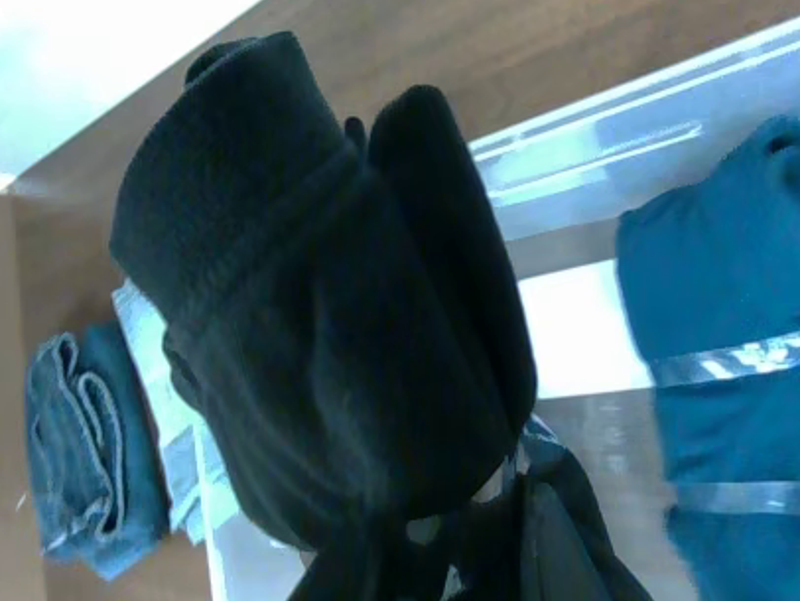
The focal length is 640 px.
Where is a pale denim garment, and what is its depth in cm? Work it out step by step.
Position in the image: (91, 444)
Edges: (72, 335), (111, 578)
Size in the image = sqrt((111 - 72)^2 + (578 - 335)^2) = 246 px
True size: about 26.0 cm
Depth = focal length * true size / size in the image = 640 * 26.0 / 246 = 67.6 cm
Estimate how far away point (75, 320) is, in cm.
76.5
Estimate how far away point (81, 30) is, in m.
0.558
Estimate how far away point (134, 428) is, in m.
0.638
